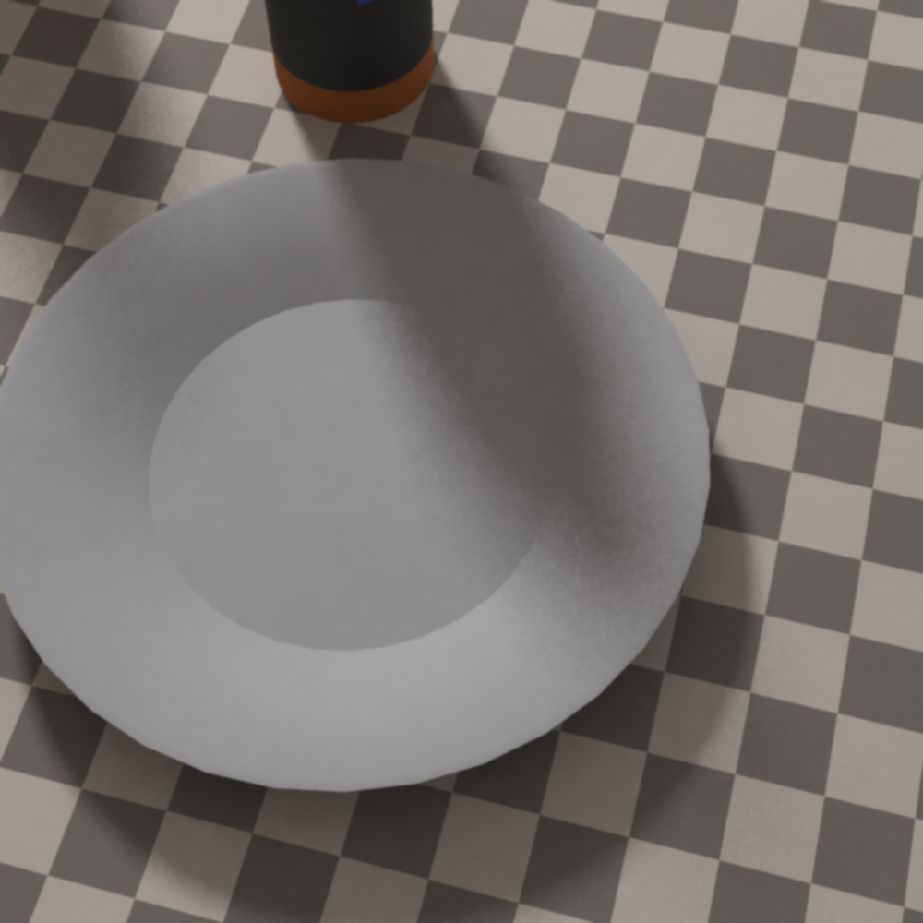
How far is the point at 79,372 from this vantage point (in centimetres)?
46.0

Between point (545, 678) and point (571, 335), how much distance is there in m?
0.108

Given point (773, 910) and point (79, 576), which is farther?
point (79, 576)

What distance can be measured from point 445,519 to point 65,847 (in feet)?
0.432

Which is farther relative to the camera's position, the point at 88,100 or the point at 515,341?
the point at 88,100

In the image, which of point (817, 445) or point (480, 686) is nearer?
point (480, 686)

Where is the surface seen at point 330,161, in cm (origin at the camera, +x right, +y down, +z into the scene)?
(-4.0, -9.2, 49.1)

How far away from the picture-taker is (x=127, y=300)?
471 millimetres

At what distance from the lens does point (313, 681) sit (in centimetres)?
41.8

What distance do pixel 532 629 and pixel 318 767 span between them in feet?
0.220

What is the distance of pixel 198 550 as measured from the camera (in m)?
0.442

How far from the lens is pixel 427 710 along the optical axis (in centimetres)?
40.9

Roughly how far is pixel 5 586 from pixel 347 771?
0.341 ft

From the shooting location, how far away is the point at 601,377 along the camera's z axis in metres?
0.460

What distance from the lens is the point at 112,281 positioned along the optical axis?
472 mm

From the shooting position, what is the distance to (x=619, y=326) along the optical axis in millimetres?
464

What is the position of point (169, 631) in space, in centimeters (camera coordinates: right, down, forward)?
(-7.7, 4.5, 42.4)
